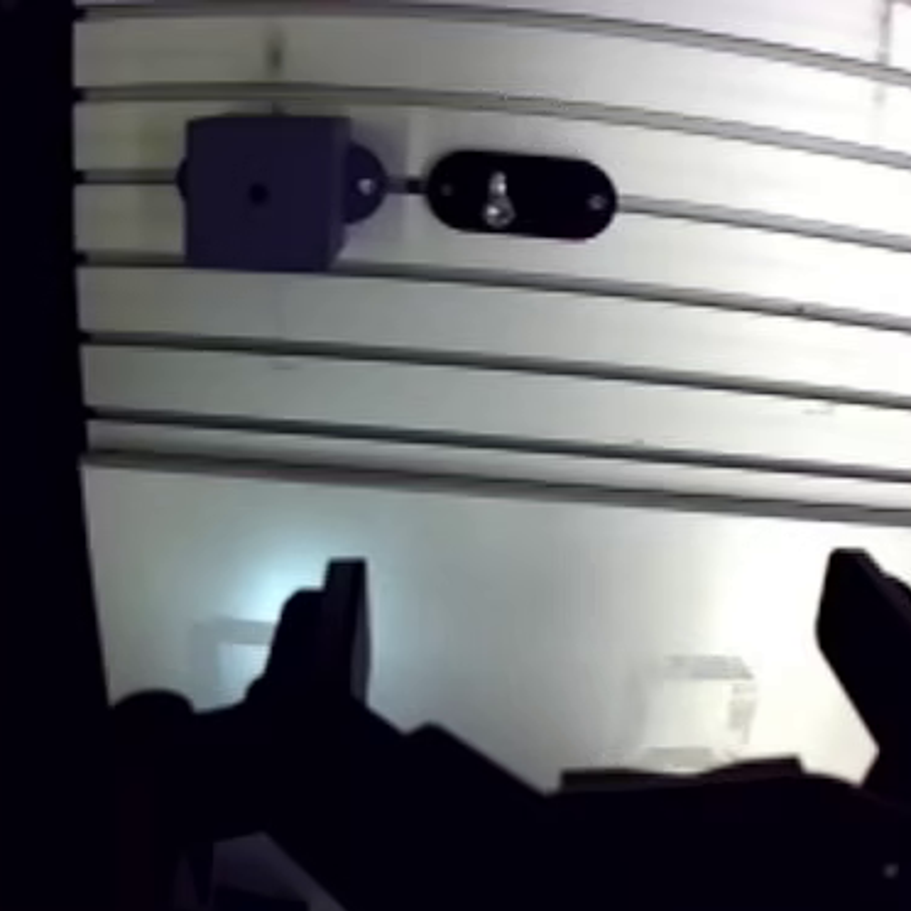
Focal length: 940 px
Q1. If the camera pans right, does the blue block at (263, 192) leave the frame earlier or later than whatever is at the centre right now?
A1. Earlier

Q2. Suppose the picture is shown in a mirror. Does the blue block at (263, 192) then appear on the left?
A2. No

